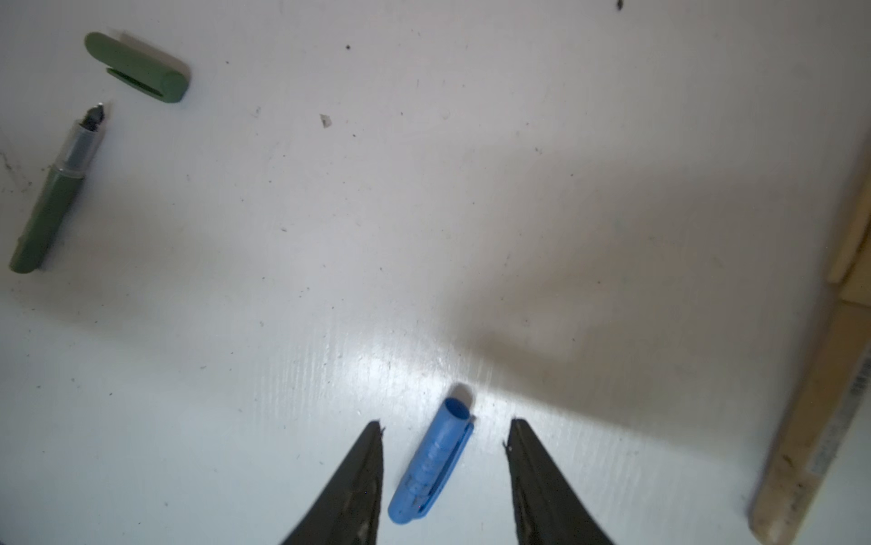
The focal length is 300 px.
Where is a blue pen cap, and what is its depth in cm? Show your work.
Pixel: (431, 459)
Endpoints: (414, 454), (451, 473)
Size in pixels = √((451 − 414)² + (473 − 454)²) = 42 px
Physical size ≈ 1.8 cm
Distance = focal length × physical size / size in pixels = 300 × 1.8 / 42 = 12.9 cm
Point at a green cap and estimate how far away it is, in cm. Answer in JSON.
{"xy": [137, 65], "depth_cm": 14.9}
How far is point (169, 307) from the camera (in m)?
0.17
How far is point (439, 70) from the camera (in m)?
0.12
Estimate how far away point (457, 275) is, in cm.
12.8
